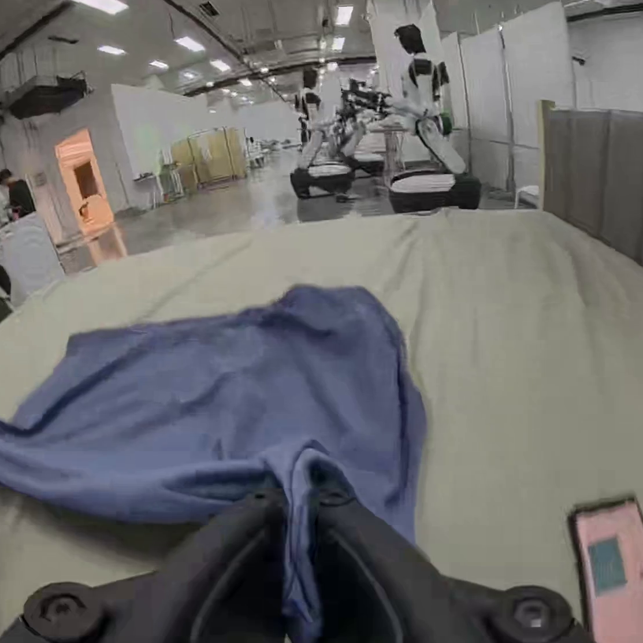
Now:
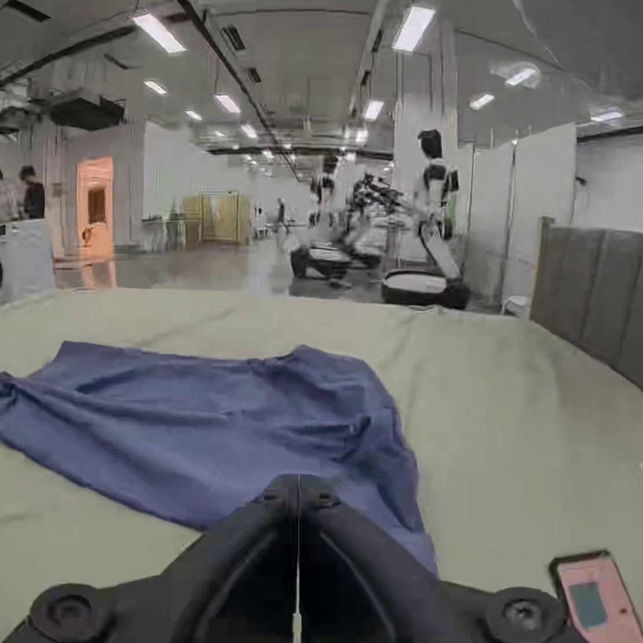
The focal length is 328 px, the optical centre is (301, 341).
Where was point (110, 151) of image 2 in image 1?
[83, 125]
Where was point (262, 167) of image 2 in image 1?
[243, 97]
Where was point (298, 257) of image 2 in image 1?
[298, 179]
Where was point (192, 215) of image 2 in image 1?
[183, 161]
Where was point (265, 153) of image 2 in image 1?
[243, 82]
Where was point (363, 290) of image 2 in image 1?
[371, 199]
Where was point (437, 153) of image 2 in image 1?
[419, 48]
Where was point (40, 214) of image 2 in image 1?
[30, 209]
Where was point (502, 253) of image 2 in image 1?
[508, 141]
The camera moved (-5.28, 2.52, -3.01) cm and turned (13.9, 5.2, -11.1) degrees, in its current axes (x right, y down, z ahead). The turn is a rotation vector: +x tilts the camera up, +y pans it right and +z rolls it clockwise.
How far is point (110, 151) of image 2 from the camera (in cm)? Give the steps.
Same point in image 1: (83, 125)
Lens distortion: too large to triangulate
Depth ≈ 575.1 cm
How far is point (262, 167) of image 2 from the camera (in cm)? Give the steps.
Same point in image 1: (243, 97)
Lens distortion: too large to triangulate
Depth ≈ 697.9 cm
